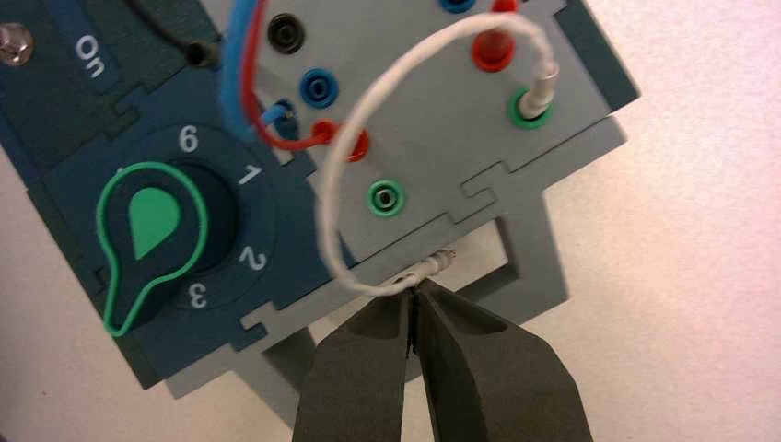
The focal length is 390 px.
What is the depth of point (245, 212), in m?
0.152
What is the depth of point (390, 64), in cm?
13.9
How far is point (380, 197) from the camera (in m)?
0.143
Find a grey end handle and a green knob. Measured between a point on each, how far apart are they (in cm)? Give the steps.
Grey end handle: pixel (539, 267), depth ≈ 13.7 cm
Green knob: pixel (151, 239), depth ≈ 13.6 cm
Offset across the image ≈ 13.6 cm
Depth offset = 13.7 - 13.6 = 0.1 cm
Total distance = sqrt(offset across the image^2 + depth offset^2) = sqrt(13.6^2 + 0.1^2) = 13.6 cm
